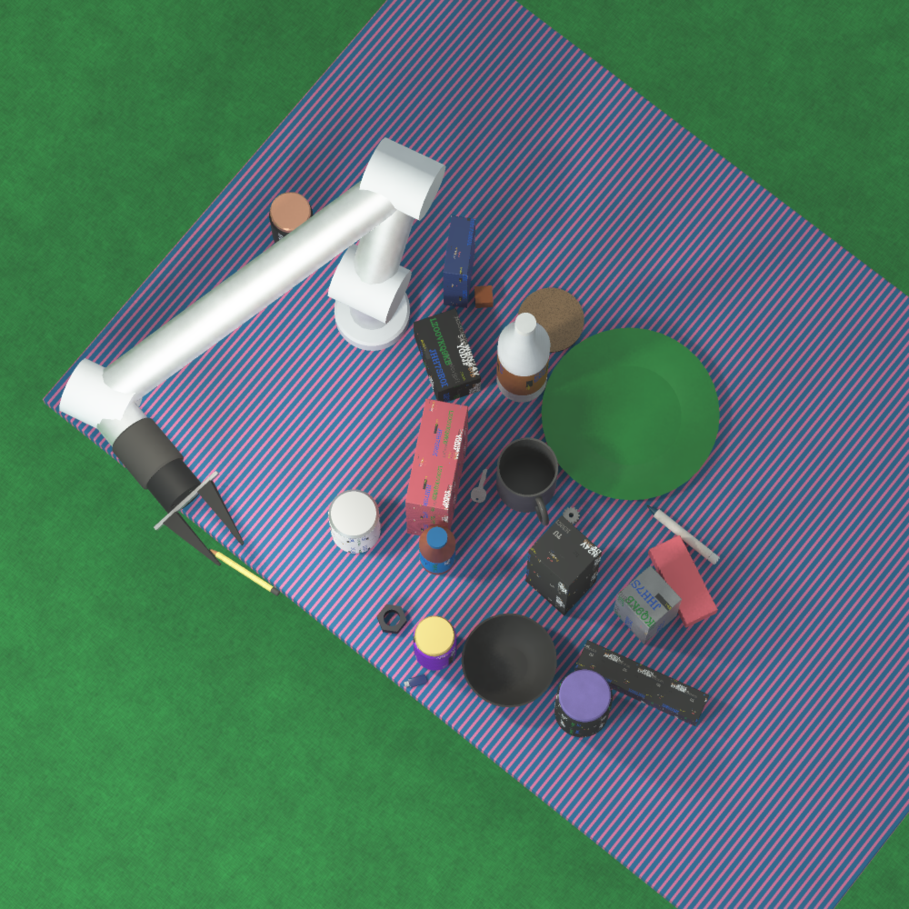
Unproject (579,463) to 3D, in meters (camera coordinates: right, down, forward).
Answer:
(0.186, 0.013, 4.983)

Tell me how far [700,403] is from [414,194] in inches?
23.54

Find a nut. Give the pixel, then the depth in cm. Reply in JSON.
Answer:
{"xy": [395, 610], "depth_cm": 492.1}

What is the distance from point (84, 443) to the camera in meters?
5.942

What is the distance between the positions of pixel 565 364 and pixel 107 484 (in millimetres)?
1213

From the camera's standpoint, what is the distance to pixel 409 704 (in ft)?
19.127

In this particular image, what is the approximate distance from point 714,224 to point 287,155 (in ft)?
2.164

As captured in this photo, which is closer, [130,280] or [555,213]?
[555,213]

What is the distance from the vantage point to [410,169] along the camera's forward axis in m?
4.702

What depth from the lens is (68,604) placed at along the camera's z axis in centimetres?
587.3

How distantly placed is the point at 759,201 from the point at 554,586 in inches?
28.20

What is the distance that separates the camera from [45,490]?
5921 mm

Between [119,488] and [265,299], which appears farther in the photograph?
[119,488]

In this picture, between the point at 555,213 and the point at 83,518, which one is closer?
the point at 555,213

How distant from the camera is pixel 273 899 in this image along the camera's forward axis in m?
5.749

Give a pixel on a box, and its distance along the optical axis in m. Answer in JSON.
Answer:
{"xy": [459, 261], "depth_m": 4.892}

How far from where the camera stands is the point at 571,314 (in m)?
5.046

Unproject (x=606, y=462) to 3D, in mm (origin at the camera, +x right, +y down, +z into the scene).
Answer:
(227, 12, 4990)

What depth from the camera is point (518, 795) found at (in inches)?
228.01
